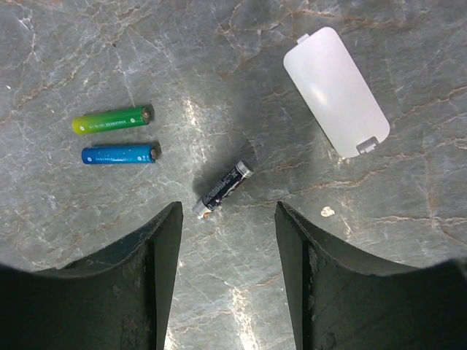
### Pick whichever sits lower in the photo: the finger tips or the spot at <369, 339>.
the spot at <369, 339>

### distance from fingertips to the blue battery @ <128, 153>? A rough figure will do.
63 mm

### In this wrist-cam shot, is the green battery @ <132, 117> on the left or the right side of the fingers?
left

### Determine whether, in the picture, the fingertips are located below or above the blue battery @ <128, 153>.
below

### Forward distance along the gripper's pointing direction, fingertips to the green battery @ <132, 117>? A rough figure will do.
39 mm

